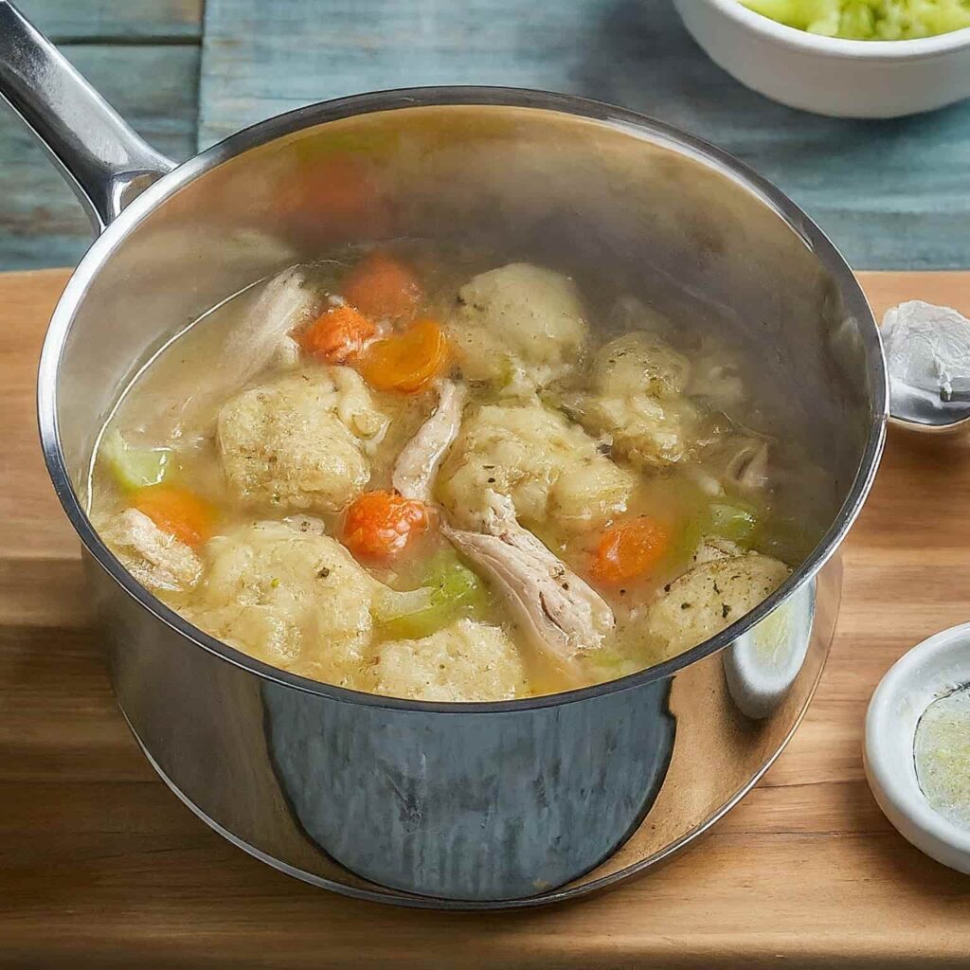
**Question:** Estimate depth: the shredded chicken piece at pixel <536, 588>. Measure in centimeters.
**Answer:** 48.7

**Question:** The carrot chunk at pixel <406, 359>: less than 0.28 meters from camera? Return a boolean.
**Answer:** False

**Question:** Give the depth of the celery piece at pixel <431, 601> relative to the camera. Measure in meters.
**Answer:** 0.495

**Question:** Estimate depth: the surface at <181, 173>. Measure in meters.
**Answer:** 0.509

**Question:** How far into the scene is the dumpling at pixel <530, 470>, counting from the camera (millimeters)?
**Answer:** 512

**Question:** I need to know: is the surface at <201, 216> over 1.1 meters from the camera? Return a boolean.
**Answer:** False

